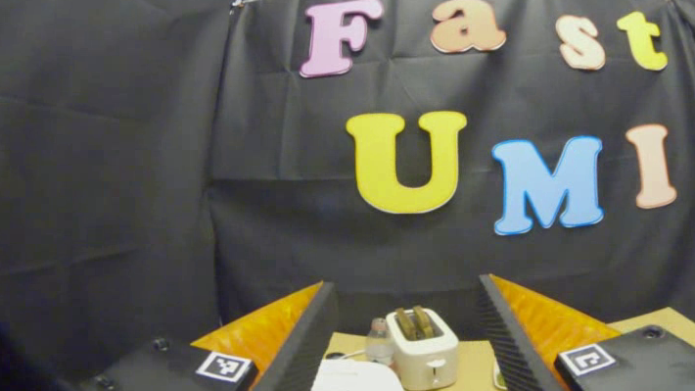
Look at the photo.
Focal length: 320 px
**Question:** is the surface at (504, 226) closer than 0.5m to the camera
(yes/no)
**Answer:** No

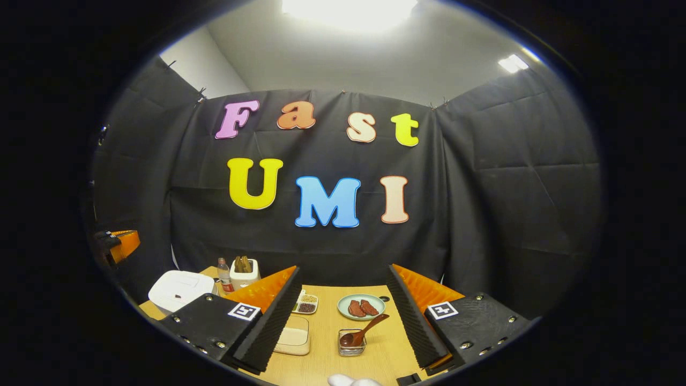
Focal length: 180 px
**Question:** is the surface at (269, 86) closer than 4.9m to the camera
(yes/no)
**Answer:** Yes

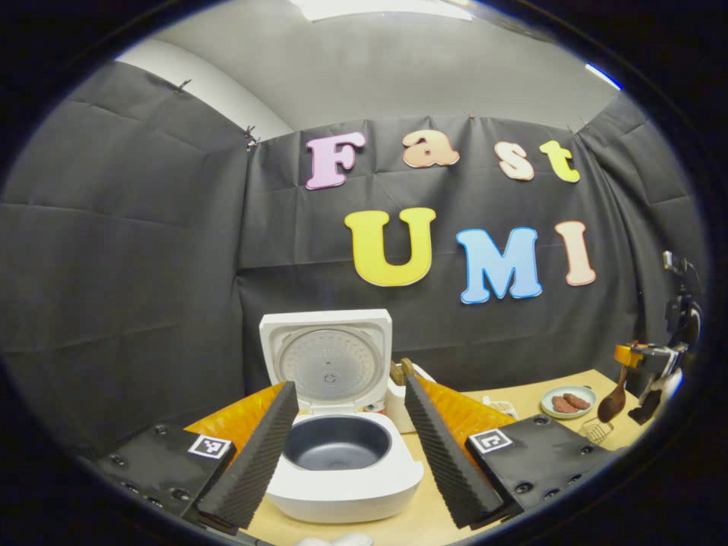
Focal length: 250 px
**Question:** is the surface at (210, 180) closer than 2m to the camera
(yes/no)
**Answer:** Yes

